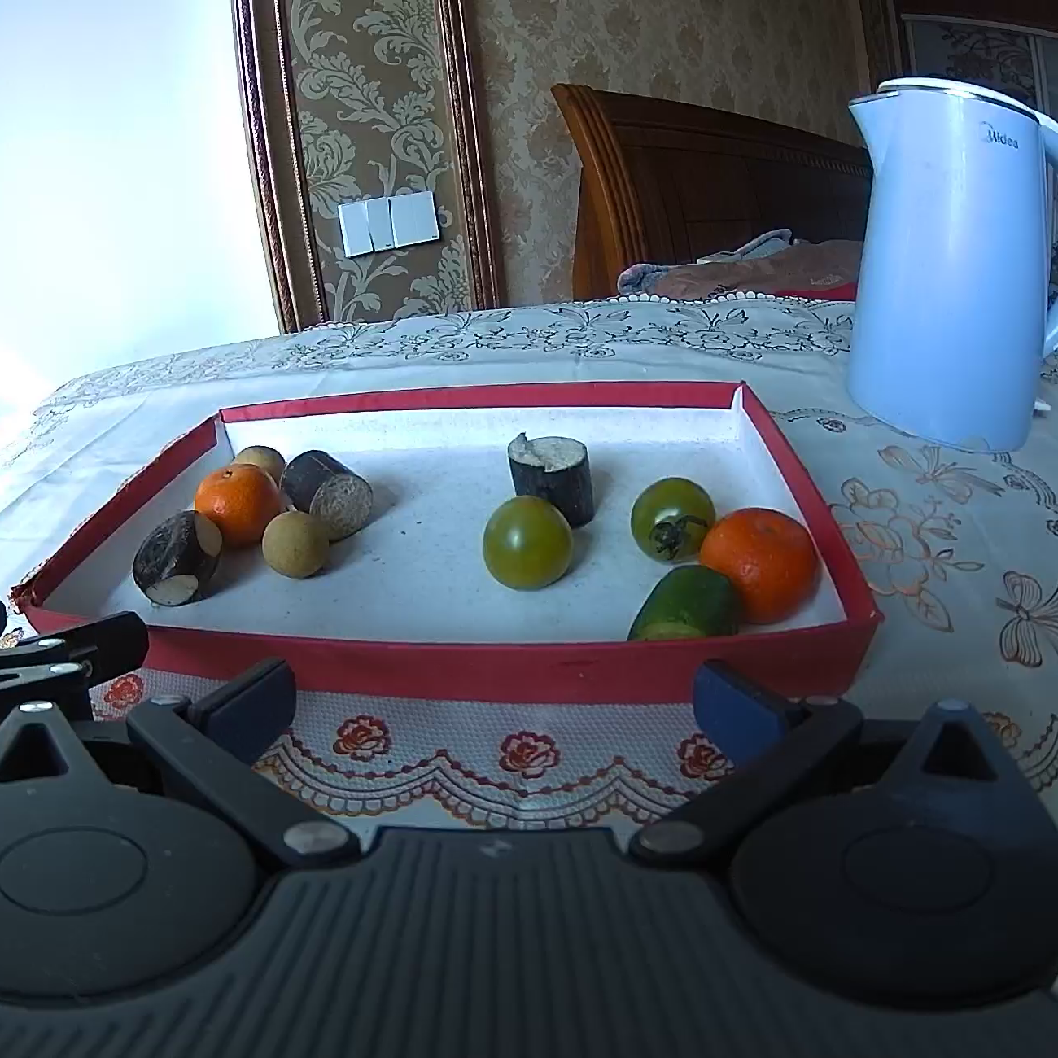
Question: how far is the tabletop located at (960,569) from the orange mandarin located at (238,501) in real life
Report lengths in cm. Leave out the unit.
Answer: 32.2

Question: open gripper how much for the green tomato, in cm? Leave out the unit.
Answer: 3.3

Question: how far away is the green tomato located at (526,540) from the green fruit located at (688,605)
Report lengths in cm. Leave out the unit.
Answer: 6.6

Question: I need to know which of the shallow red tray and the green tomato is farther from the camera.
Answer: green tomato

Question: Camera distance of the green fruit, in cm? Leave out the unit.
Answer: 16.6

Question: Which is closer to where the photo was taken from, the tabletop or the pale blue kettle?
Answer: tabletop

